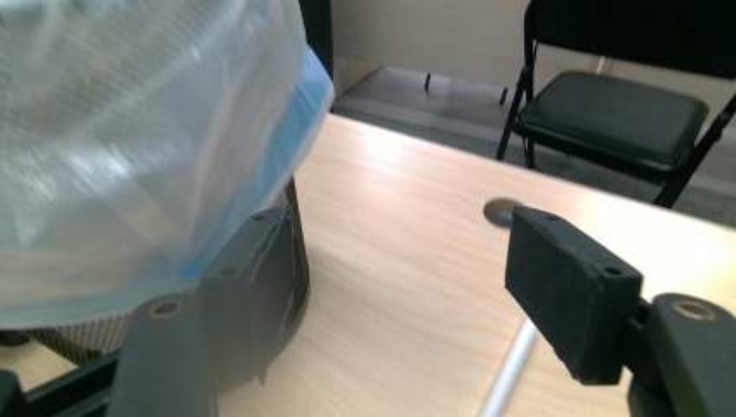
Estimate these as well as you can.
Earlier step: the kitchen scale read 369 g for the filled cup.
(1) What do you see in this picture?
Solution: I see my two dark gripper fingers over a light wood-look table, with a dark mesh container covered by a translucent plastic bag with a blue edge on the left, a thin white rod on the table, and a black chair in the background.
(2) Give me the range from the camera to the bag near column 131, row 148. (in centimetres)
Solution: I'd say 13.0 centimeters.
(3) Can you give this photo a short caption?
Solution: A robot gripper reaches over a light wooden table beside a mesh container with a plastic liner.
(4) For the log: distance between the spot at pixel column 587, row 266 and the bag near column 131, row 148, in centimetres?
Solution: It's about 14.1 centimeters.
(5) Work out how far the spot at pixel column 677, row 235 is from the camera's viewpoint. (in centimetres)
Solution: Estimated at 37.2 centimeters.
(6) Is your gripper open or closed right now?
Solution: It's open.
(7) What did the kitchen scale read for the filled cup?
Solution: 369 g
